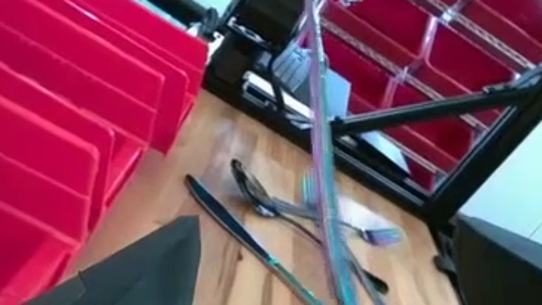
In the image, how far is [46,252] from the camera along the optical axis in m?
0.231

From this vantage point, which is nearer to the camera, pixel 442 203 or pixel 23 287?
pixel 23 287

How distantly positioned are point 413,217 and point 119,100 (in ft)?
1.610

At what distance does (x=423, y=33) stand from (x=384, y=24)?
21.0 cm

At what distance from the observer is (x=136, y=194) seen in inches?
15.37

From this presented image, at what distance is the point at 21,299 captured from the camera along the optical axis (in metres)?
0.206

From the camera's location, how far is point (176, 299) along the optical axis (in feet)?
0.296

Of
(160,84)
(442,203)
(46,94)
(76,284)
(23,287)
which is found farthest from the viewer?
(442,203)

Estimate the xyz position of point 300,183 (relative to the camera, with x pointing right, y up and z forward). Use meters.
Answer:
(0.035, -0.037, 0.576)

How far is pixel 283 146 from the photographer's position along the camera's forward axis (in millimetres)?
643

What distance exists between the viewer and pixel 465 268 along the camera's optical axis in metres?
0.093

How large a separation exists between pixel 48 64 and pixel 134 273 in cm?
30.1

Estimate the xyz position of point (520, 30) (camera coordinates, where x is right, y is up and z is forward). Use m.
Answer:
(1.259, 0.616, 2.423)

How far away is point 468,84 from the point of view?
2.590 meters

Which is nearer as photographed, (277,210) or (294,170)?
(277,210)

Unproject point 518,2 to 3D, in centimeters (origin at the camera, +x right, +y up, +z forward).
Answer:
(123.6, 75.0, 239.3)

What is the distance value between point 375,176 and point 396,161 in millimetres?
89

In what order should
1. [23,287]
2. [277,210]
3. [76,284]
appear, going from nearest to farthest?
1. [76,284]
2. [23,287]
3. [277,210]

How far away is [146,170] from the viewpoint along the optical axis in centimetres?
42.5

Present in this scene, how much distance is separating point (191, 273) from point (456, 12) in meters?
2.639

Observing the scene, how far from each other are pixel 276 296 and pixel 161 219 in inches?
4.34

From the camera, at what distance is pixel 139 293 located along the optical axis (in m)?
0.072

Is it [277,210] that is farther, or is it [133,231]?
[277,210]
